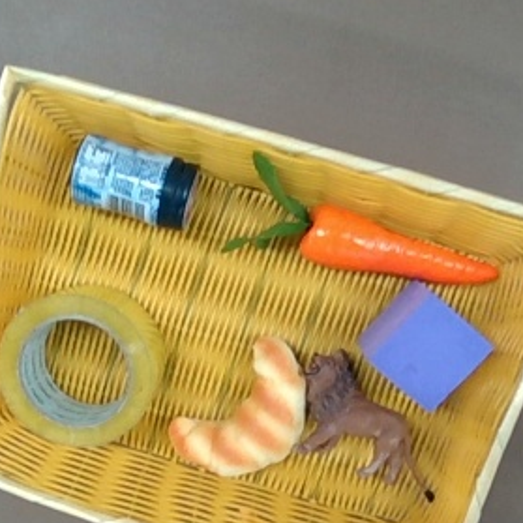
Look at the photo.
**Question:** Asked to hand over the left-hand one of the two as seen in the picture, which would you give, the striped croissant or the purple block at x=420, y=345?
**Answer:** The striped croissant.

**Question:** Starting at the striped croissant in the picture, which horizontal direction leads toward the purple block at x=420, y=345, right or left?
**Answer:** Right.

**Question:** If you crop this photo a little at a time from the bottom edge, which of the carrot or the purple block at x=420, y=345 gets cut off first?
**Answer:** The purple block.

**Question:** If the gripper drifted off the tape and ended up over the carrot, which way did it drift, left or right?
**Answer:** Right.

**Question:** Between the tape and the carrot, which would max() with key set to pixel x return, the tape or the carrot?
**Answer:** The carrot.

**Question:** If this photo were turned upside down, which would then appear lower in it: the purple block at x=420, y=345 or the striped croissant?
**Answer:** The purple block.

